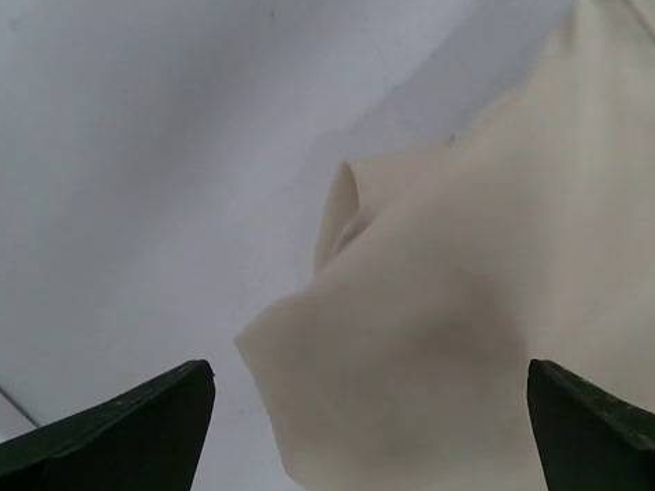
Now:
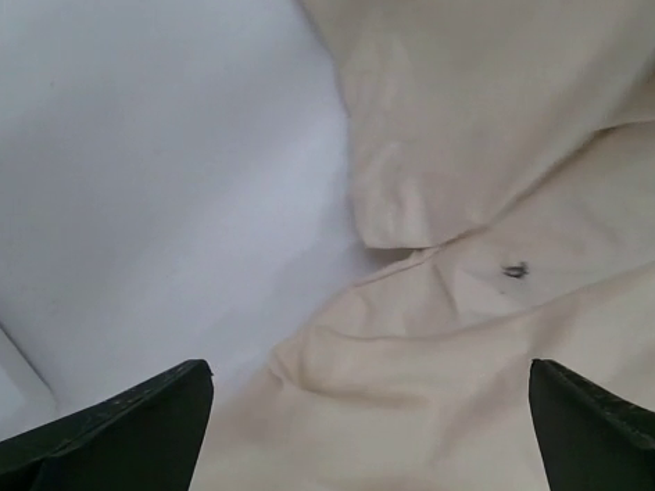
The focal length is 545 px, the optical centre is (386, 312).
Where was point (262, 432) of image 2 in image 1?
[250, 473]
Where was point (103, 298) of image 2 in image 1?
[78, 349]
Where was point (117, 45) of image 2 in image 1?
[18, 88]
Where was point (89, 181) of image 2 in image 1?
[34, 236]
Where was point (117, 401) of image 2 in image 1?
on the gripper
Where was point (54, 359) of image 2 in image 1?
[52, 404]
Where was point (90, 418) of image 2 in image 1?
on the gripper
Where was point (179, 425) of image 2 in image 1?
on the gripper
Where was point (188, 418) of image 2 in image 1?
on the gripper
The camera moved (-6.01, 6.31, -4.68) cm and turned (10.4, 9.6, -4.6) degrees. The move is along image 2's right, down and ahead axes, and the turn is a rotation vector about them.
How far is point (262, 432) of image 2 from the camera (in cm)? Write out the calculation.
Same point in image 1: (250, 473)
Lens distortion: small
With the camera's turn undone = (250, 473) rotated by (-10.4, -9.6, 4.6) degrees = (114, 585)
Parallax in y = 585 - 432 = 153 px
Pixels from centre = 585 - 312 = 273 px
Depth = (focal length * move down - pixels from centre * move ahead) / parallax = (545 * 6.31 - 273 * (-4.68)) / 153 = (3438.95 - (-1277.64)) / 153 = 4716.59 / 153 = 30.8 cm
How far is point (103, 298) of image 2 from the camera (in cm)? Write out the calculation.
Same point in image 1: (78, 349)
Lens distortion: small
With the camera's turn undone = (78, 349) rotated by (-10.4, -9.6, 4.6) degrees = (-74, 429)
Parallax in x = -74 - 103 = -177 px
Pixels from centre = -74 - 386 = -460 px
Depth = (focal length * move right - pixels from centre * move ahead) / parallax = (545 * (-6.01) - (-460) * (-4.68)) / (-177) = (-3275.45 - 2152.8) / (-177) = -5428.25 / (-177) = 30.7 cm
